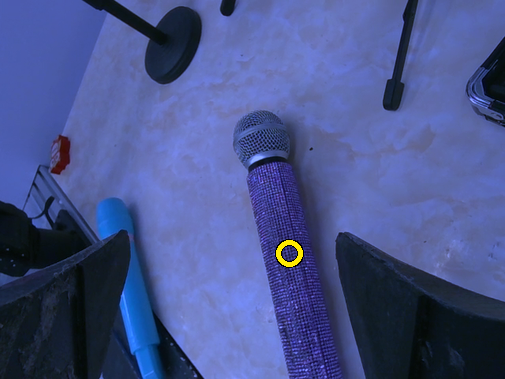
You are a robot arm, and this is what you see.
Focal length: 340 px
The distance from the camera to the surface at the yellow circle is 26 centimeters.
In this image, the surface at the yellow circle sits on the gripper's right.
